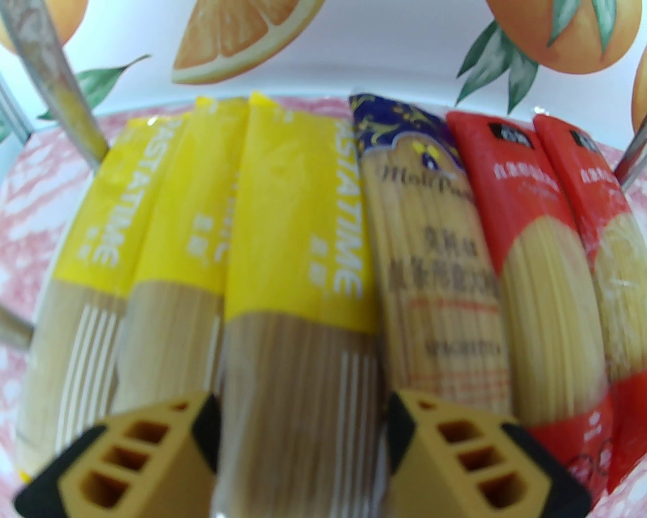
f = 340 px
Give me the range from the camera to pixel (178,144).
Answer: about 8.4 inches
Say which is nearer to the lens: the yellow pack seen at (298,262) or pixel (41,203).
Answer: the yellow pack seen at (298,262)
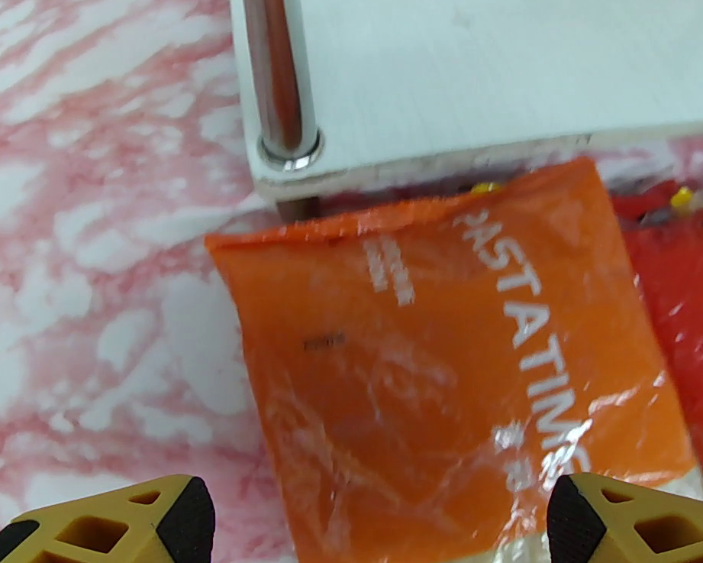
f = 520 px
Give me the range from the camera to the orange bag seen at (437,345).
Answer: about 7.1 inches
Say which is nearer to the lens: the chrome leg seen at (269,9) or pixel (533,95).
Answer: the chrome leg seen at (269,9)
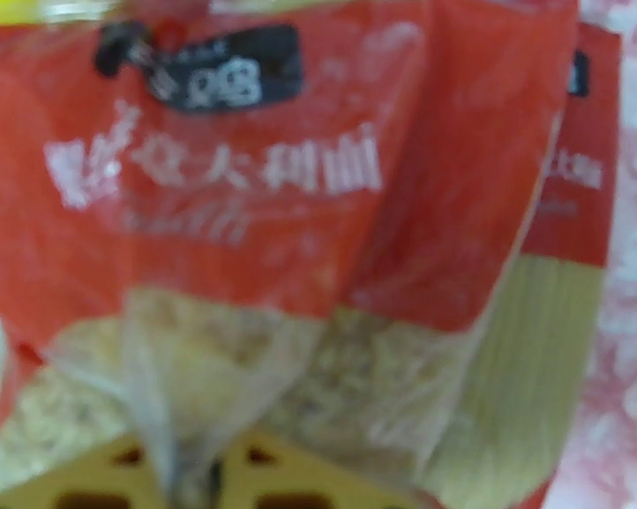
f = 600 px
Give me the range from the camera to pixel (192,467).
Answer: about 3.1 inches
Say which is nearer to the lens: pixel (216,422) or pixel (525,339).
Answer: pixel (216,422)
